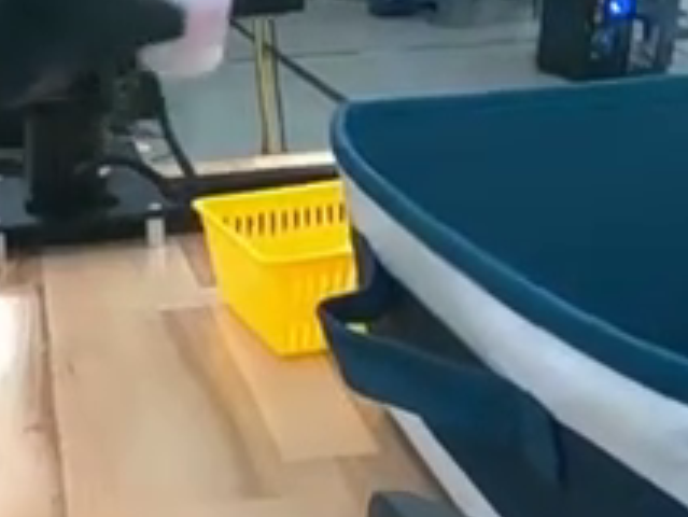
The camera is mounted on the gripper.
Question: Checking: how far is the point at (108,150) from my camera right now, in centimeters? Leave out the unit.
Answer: 71.0

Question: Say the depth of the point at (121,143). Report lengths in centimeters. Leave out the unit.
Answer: 74.2

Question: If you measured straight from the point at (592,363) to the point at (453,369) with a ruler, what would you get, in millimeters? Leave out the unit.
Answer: 66

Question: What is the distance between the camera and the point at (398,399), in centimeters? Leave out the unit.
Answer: 35.5

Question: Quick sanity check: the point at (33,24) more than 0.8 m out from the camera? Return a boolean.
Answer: False

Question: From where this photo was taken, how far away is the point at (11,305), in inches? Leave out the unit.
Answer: 23.2

